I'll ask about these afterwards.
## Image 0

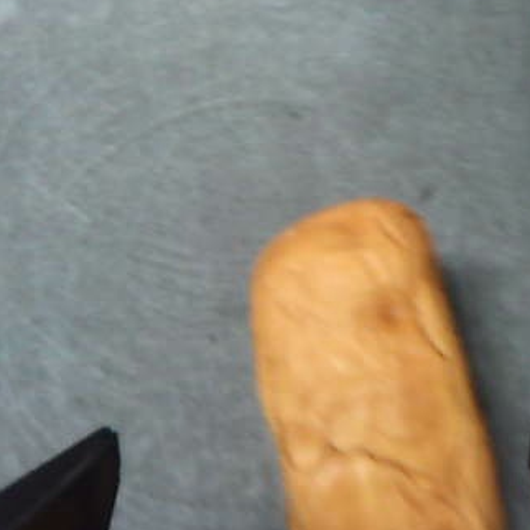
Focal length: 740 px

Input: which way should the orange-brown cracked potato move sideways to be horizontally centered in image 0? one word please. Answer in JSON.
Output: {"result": "left"}
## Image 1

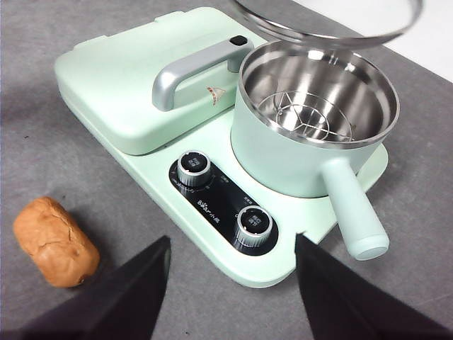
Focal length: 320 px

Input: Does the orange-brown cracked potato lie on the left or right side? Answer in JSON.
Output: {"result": "left"}
